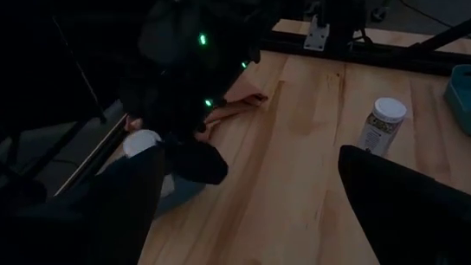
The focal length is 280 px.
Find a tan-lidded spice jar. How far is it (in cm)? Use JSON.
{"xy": [385, 118], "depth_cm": 41.3}
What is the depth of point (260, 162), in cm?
49.3
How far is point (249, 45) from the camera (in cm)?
30.8
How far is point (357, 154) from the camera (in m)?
0.097
